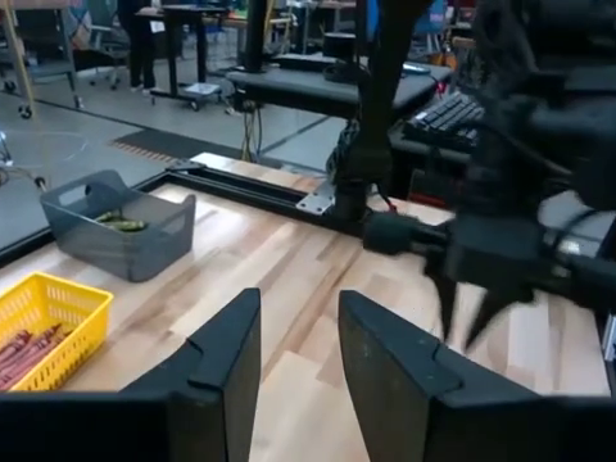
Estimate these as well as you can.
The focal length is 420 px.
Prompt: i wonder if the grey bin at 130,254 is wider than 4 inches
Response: yes

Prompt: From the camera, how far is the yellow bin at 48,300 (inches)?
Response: 18.7 inches

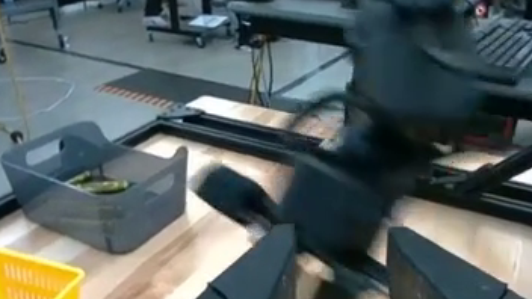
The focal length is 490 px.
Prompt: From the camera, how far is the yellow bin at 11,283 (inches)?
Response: 18.2 inches

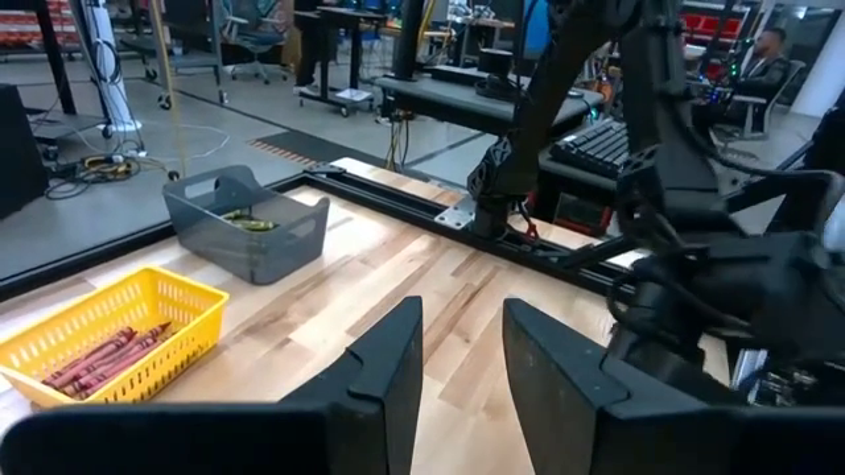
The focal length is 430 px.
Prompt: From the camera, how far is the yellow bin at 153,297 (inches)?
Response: 17.9 inches

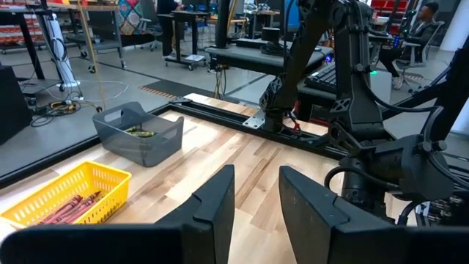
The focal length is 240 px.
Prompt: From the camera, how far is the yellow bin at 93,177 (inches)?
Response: 18.1 inches

